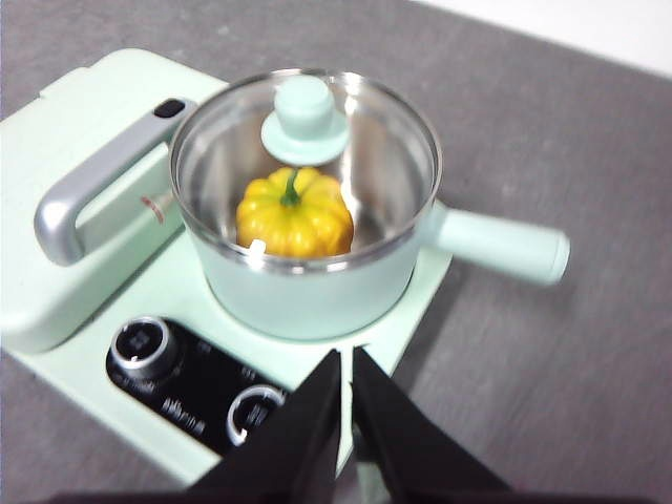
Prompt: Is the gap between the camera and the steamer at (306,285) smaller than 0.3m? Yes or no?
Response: yes

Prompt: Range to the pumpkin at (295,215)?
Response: around 0.303m

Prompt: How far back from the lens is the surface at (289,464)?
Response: around 0.072m

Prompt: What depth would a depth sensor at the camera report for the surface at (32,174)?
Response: around 0.339m

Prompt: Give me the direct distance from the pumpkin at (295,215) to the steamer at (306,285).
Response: around 0.067m

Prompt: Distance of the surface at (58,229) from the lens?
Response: around 0.278m

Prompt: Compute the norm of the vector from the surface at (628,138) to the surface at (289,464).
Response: around 0.572m

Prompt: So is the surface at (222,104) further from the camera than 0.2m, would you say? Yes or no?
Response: yes

